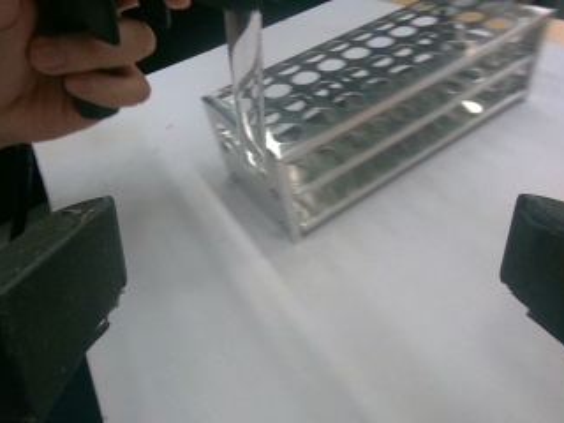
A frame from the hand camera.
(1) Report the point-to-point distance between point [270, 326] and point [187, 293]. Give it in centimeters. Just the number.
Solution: 6.2
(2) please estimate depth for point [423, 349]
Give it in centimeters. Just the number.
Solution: 19.4
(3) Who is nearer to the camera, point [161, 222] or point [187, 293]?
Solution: point [187, 293]
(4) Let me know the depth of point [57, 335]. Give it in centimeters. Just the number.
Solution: 6.5
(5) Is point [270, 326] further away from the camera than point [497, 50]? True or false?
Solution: false
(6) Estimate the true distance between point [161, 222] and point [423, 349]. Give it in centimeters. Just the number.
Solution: 20.6
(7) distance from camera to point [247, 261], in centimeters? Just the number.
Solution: 25.6
